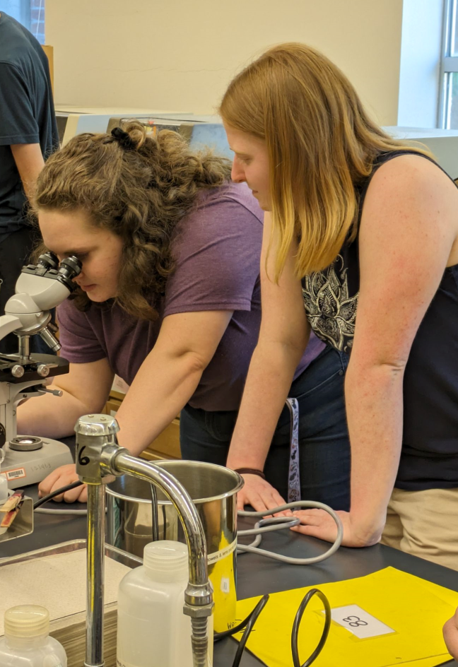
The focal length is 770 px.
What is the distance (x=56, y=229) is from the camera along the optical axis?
1.35m

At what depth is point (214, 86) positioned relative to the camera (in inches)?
139

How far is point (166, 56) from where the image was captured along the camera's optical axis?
3.77 metres

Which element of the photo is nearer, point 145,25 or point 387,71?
point 387,71

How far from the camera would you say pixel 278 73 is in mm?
1184

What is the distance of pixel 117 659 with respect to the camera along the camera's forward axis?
0.66 meters

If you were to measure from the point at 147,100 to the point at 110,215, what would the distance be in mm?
2754

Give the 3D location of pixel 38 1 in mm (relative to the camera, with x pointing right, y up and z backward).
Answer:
(-1271, 2214, -5134)

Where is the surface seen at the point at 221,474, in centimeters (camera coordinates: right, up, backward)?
(-1, -16, -88)

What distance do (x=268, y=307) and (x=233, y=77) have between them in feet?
1.30

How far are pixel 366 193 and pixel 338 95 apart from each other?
0.16 metres

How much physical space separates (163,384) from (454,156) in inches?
48.7

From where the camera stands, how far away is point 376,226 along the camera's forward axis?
1.12 metres

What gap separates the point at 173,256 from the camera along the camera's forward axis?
56.1 inches

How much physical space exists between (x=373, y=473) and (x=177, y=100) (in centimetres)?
298

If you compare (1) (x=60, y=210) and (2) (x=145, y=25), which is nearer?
(1) (x=60, y=210)

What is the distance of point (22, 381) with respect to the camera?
1.26 metres

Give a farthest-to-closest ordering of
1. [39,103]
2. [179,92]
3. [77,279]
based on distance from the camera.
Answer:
1. [179,92]
2. [39,103]
3. [77,279]

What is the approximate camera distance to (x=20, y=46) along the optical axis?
2.40m

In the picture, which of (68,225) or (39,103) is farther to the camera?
(39,103)

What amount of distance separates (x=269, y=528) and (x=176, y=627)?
447 mm

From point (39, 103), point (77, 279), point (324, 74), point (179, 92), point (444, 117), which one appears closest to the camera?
point (324, 74)

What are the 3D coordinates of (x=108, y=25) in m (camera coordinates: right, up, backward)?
(-0.64, 1.64, -4.10)
